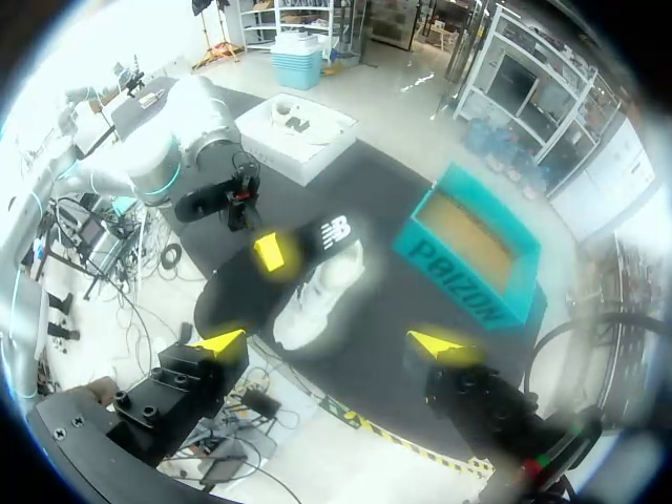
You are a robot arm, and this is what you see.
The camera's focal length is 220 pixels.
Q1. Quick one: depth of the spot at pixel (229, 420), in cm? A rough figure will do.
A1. 86 cm.

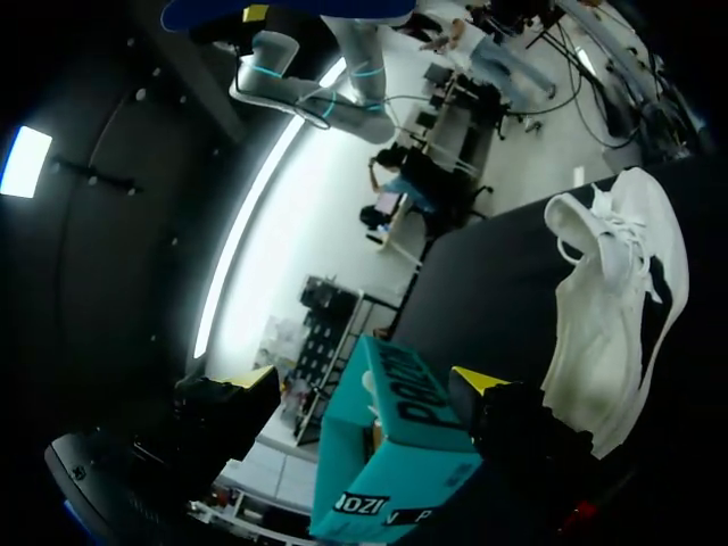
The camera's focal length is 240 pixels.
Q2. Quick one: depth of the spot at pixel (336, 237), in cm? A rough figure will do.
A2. 314 cm.

